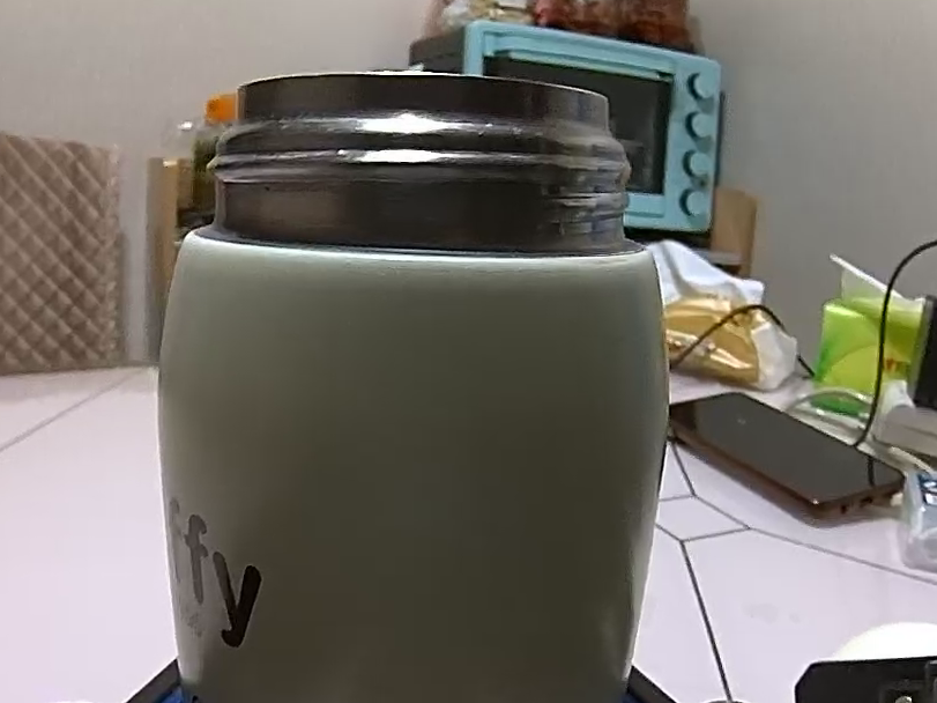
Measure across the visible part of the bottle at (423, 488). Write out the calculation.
Actual size: about 5.6 cm
Edge pixels: (164, 494), (658, 483)
Apparent size = sqrt((658 - 164)^2 + (494 - 483)^2) = 494 px
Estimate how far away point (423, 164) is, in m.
0.076
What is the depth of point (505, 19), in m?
1.143
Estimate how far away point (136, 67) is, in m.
1.226
